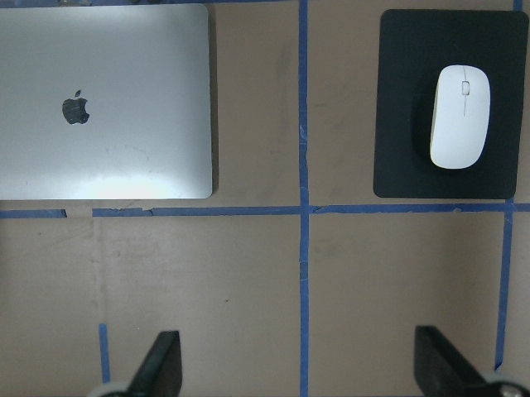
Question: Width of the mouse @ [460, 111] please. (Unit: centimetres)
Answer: 6.0 cm

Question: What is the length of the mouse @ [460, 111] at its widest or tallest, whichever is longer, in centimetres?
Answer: 11.0 cm

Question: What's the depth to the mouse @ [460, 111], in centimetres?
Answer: 40.7 cm

